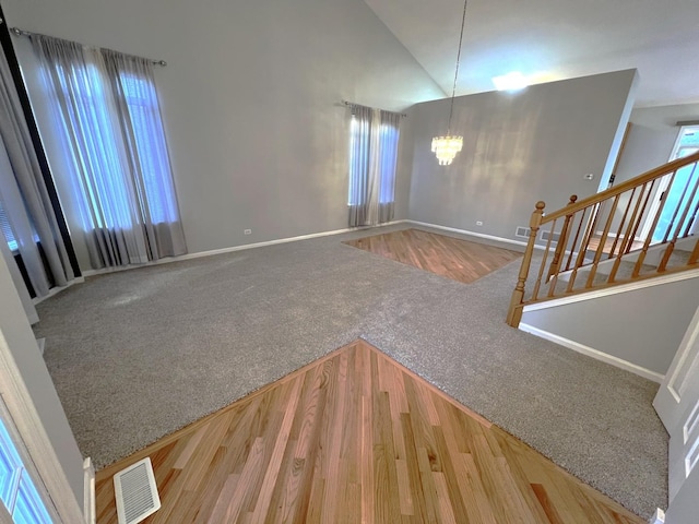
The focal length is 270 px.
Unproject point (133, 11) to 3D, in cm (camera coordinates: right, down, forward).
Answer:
(-236, -274, 299)

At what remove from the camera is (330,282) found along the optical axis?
3.36m

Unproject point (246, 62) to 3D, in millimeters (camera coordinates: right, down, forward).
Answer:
(-1451, -2802, 3844)

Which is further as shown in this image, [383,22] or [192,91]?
[383,22]

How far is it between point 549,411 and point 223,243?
4277 millimetres

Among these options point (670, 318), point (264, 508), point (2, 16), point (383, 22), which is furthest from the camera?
point (383, 22)

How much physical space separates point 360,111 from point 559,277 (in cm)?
428

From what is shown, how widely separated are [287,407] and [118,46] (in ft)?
13.5

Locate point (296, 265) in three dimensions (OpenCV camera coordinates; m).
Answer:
(-0.74, 0.05, 3.85)

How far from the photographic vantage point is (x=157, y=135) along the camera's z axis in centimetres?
335

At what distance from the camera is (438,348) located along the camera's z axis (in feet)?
7.15

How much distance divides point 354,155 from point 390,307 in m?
3.66

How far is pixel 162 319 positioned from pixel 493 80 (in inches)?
279

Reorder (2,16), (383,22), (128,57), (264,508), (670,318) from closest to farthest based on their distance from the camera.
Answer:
1. (264,508)
2. (670,318)
3. (2,16)
4. (128,57)
5. (383,22)

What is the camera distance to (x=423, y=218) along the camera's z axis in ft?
21.8

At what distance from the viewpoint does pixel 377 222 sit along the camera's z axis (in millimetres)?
6258

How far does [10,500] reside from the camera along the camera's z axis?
2.23 ft

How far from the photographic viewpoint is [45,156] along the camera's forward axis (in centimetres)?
279

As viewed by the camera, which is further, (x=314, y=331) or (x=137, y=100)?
(x=137, y=100)

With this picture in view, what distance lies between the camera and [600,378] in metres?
1.93

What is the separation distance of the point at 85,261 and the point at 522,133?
6859 mm

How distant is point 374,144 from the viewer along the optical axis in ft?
18.2

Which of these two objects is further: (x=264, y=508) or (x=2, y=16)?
(x=2, y=16)
